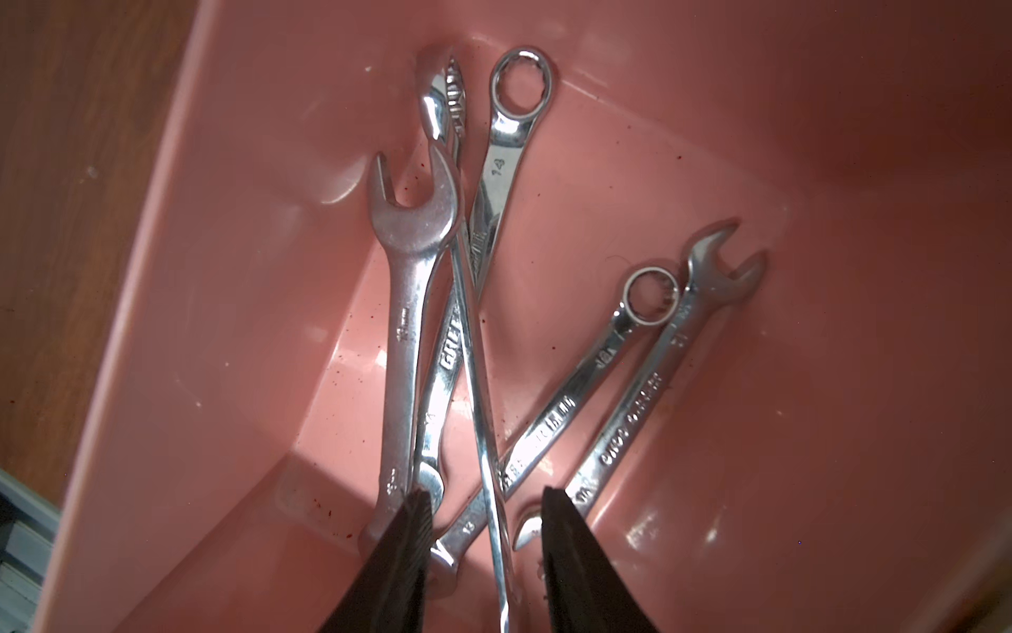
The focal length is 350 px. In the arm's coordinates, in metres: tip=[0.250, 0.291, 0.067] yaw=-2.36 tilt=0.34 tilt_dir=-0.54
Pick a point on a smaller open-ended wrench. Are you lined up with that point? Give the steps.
Smaller open-ended wrench: at (646, 394)
Where the gripper would land: (507, 426)
Error right in the image ≈ 0.054 m
Error up in the image ≈ 0.015 m
Image right, in the arm's axes = (cos(yaw), sin(yaw)) = (cos(-2.36), sin(-2.36)) = (-0.710, -0.704)
Image up, in the arm's axes = (-sin(yaw), cos(yaw)) = (0.704, -0.710)
Move = error right × image right + error up × image up = 0.054 × (-0.710, -0.704) + 0.015 × (0.704, -0.710) = (-0.028, -0.049) m
Target = tip + move = (0.250, 0.291) + (-0.028, -0.049) = (0.222, 0.242) m
Length of the move = √((-0.028)² + (-0.049)²) = 0.056 m
Lined up (within 0.02 m)? 0.056 ≥ 0.02, so no
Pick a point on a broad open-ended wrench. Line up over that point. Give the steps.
Broad open-ended wrench: at (405, 329)
Where the gripper would land: (507, 426)
Error right in the image ≈ -0.037 m
Error up in the image ≈ 0.039 m
Image right, in the arm's axes = (cos(yaw), sin(yaw)) = (cos(-2.36), sin(-2.36)) = (-0.710, -0.704)
Image up, in the arm's axes = (-sin(yaw), cos(yaw)) = (0.704, -0.710)
Move = error right × image right + error up × image up = -0.037 × (-0.710, -0.704) + 0.039 × (0.704, -0.710) = (0.054, -0.002) m
Target = tip + move = (0.250, 0.291) + (0.054, -0.002) = (0.304, 0.289) m
Length of the move = √(0.054² + (-0.002)²) = 0.054 m
Lined up to begin with (within 0.02 m)? 0.054 ≥ 0.02, so no
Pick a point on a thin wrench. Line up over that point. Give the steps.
Thin wrench: at (477, 383)
Where the gripper would land: (507, 426)
Error right in the image ≈ -0.011 m
Error up in the image ≈ 0.018 m
Image right, in the arm's axes = (cos(yaw), sin(yaw)) = (cos(-2.36), sin(-2.36)) = (-0.710, -0.704)
Image up, in the arm's axes = (-sin(yaw), cos(yaw)) = (0.704, -0.710)
Move = error right × image right + error up × image up = -0.011 × (-0.710, -0.704) + 0.018 × (0.704, -0.710) = (0.020, -0.005) m
Target = tip + move = (0.250, 0.291) + (0.020, -0.005) = (0.270, 0.286) m
Length of the move = √(0.020² + (-0.005)²) = 0.021 m
Lined up to begin with (within 0.02 m)? 0.021 ≥ 0.02, so no
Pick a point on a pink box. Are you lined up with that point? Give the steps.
Pink box: at (191, 329)
Where the gripper would land: (507, 426)
Error right in the image ≈ -0.072 m
Error up in the image ≈ 0.047 m
Image right, in the arm's axes = (cos(yaw), sin(yaw)) = (cos(-2.36), sin(-2.36)) = (-0.710, -0.704)
Image up, in the arm's axes = (-sin(yaw), cos(yaw)) = (0.704, -0.710)
Move = error right × image right + error up × image up = -0.072 × (-0.710, -0.704) + 0.047 × (0.704, -0.710) = (0.084, 0.017) m
Target = tip + move = (0.250, 0.291) + (0.084, 0.017) = (0.334, 0.308) m
Length of the move = √(0.084² + 0.017²) = 0.086 m
Lined up (within 0.02 m)? 0.086 ≥ 0.02, so no
